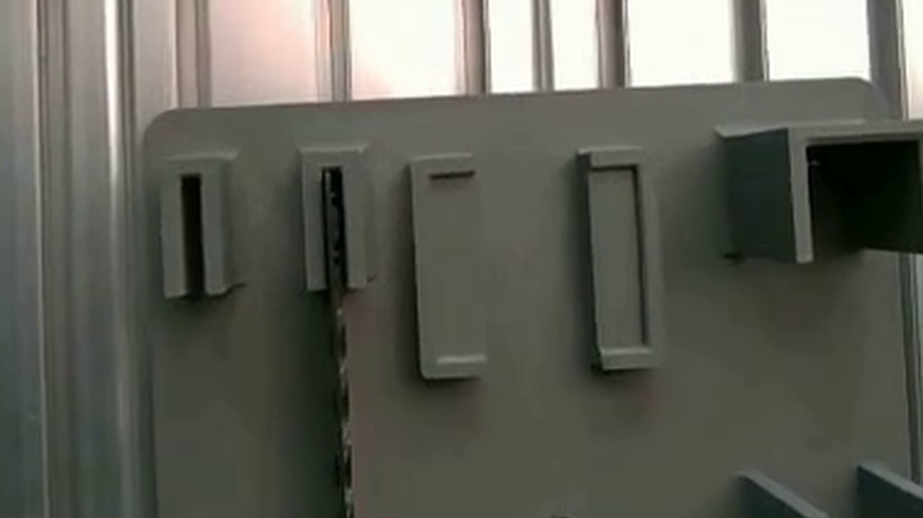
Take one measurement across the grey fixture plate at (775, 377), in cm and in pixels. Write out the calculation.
Actual span ≈ 20.7 cm
Opposite edges: (157, 430), (904, 395)
Span in the image = √((904 - 157)² + (430 - 395)²) = 748 px
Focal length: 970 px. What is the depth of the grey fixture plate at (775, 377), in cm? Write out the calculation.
Distance = focal length · actual span / span in the image = 970 · 20.7 / 748 = 26.8 cm
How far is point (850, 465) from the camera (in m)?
0.265
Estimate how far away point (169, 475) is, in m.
0.266
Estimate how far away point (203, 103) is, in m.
0.276
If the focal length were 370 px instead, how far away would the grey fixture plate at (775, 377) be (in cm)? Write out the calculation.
Distance = focal length · actual span / span in the image = 370 · 20.7 / 748 = 10.2 cm
